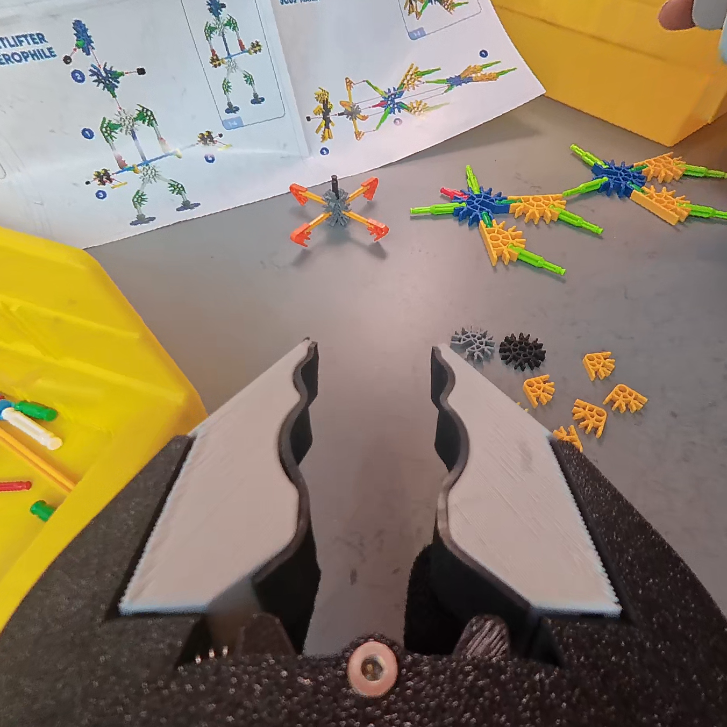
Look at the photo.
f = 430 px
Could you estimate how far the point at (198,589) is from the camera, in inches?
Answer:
2.5in
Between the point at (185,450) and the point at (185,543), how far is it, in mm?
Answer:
24mm
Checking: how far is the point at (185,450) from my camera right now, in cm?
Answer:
9.1cm
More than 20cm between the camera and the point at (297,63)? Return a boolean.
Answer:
True
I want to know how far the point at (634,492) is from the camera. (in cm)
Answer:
17.4cm
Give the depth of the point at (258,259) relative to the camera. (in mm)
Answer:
279mm
